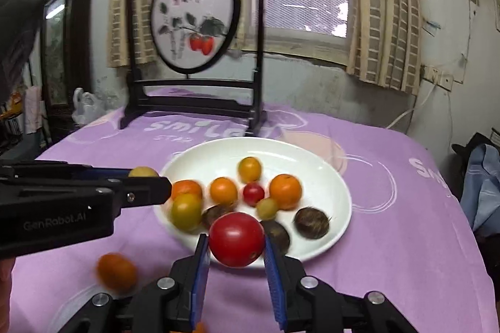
[INFO] the dark round fruit near (311, 223) real width: 4.1 cm
[INFO] the red tomato near (236, 236) real width: 2.9 cm
[INFO] closest between the white plate near (205, 162) and the dark round fruit near (311, 223): The dark round fruit
